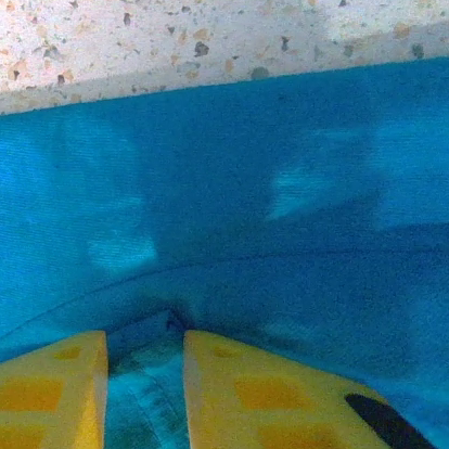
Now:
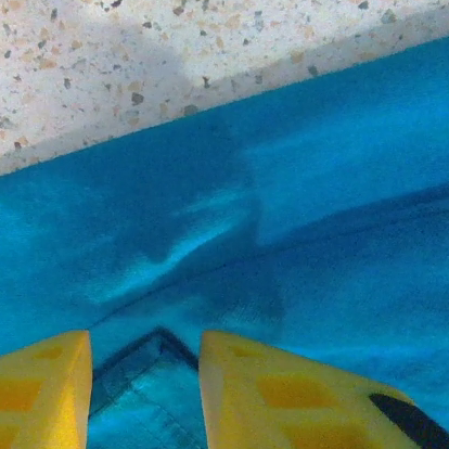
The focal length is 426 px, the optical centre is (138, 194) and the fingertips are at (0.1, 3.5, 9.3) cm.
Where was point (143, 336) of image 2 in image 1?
[151, 308]
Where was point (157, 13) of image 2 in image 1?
out of view
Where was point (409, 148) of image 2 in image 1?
out of view
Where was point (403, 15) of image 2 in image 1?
out of view
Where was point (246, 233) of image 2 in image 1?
[292, 226]
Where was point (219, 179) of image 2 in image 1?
[276, 158]
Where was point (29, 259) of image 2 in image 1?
[50, 205]
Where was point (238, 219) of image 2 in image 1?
[286, 208]
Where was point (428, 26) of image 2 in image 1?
out of view
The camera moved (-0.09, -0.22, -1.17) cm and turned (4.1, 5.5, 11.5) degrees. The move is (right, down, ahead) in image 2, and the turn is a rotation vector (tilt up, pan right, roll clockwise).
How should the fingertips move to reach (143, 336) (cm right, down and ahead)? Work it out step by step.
Match in image 1: (151, 308)
Lens distortion: small
With the camera's turn undone = (151, 308) rotated by (-4.1, -5.5, -11.5) degrees = (136, 340)
Parallax in x = 136 - 143 = -7 px, too small to triangulate
Estimated depth ≈ 10.8 cm
Right of the camera = (x - centre x) · depth / focal length = (143 - 138) · 10.8 / 426 = 0.1 cm
Down from the camera = (y - centre y) · depth / focal length = (336 - 194) · 10.8 / 426 = 3.6 cm
Offset = (right, down, depth) - fingertips = (0.1, 3.6, 10.8) - (0.1, 3.5, 9.3) = (0.0, 0.1, 1.5) cm
Between the fingers? maybe
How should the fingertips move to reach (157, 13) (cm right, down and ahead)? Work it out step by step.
Match in image 1: out of view, so can't triangulate
Estimated depth ≈ 10.8 cm
Right of the camera = (x - centre x) · depth / focal length = (157 - 138) · 10.8 / 426 = 0.5 cm
Down from the camera = (y - centre y) · depth / focal length = (13 - 194) · 10.8 / 426 = -4.6 cm
Offset = (right, down, depth) - fingertips = (0.5, -4.6, 10.8) - (0.1, 3.5, 9.3) = (0.4, -8.1, 1.5) cm
Between the fingers? no
